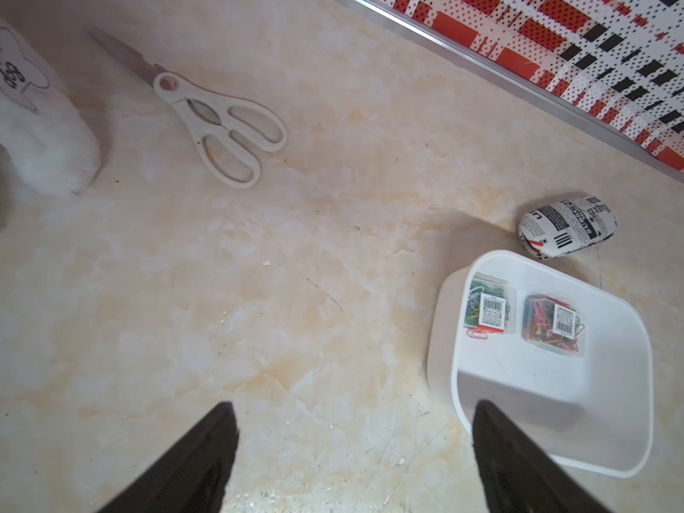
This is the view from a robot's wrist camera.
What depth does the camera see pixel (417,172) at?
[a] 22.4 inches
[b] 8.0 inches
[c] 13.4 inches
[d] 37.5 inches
c
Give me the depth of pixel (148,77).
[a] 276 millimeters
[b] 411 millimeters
a
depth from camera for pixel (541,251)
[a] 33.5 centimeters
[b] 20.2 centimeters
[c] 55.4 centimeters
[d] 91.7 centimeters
a
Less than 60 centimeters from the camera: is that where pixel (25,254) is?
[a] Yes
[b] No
a
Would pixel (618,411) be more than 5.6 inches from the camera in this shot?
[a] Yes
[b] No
a
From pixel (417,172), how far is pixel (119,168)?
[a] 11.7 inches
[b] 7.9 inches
a
